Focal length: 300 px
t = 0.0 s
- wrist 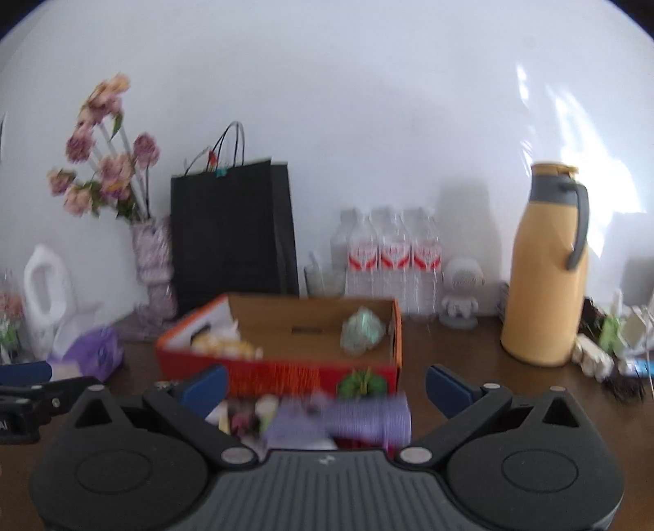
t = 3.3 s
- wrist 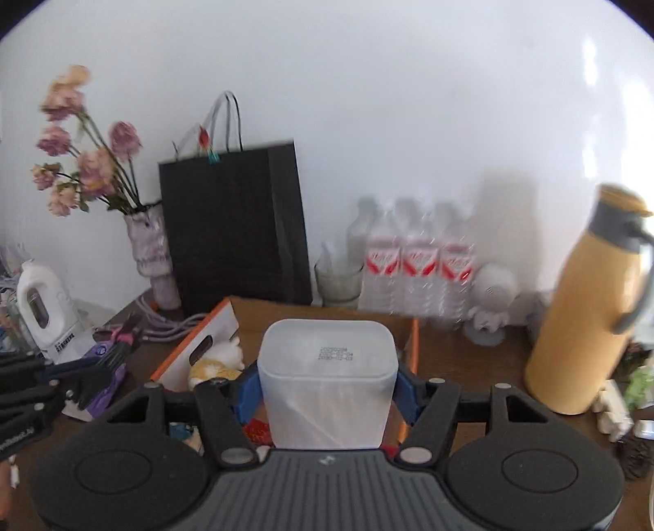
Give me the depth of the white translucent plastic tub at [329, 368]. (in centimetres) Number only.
11.1
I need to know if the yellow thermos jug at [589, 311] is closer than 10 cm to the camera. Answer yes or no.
no
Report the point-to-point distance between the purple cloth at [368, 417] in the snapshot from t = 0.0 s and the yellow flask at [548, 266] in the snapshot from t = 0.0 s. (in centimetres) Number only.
32.4
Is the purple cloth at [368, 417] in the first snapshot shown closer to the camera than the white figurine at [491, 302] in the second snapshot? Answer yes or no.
yes
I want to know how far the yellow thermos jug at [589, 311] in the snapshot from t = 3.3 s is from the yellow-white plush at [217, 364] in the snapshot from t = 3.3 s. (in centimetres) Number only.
48.4
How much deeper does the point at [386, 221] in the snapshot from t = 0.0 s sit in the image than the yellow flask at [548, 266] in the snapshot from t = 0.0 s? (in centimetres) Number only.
21.4
